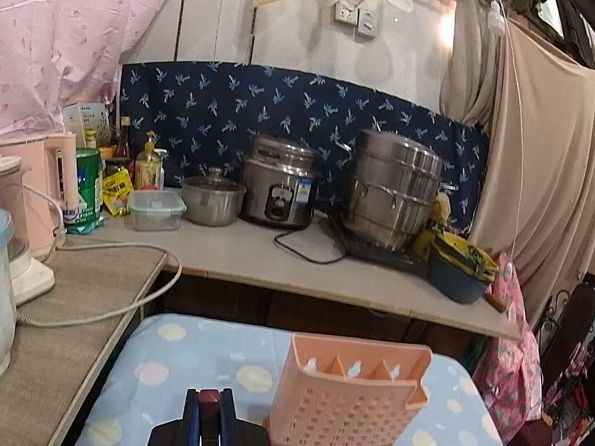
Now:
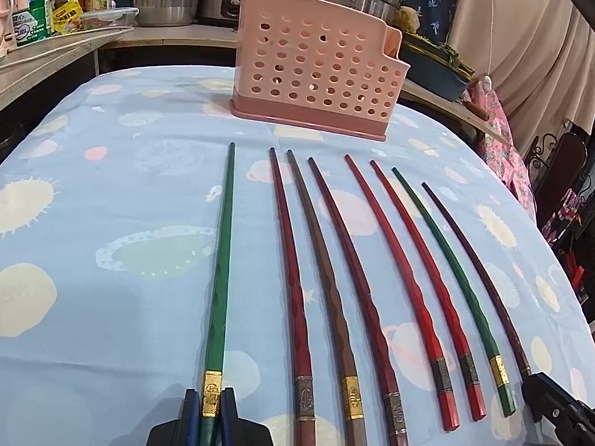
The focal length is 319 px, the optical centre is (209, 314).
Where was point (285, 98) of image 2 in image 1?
[310, 445]
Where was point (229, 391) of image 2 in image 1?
out of view
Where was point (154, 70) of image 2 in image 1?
[198, 334]
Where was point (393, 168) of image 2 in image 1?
out of view
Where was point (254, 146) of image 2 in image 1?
out of view
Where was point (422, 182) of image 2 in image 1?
out of view
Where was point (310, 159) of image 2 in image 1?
out of view
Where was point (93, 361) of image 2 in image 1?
out of view
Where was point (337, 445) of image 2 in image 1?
out of view
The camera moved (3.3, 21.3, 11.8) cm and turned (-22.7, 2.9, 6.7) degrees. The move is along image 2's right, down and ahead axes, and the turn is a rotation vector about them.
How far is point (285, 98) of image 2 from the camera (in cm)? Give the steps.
Match in image 1: (310, 445)
Lens distortion: too large to triangulate
Estimated depth: about 26.0 cm
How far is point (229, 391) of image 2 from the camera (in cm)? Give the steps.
Match in image 1: out of view, so can't triangulate
Estimated depth: about 11.9 cm
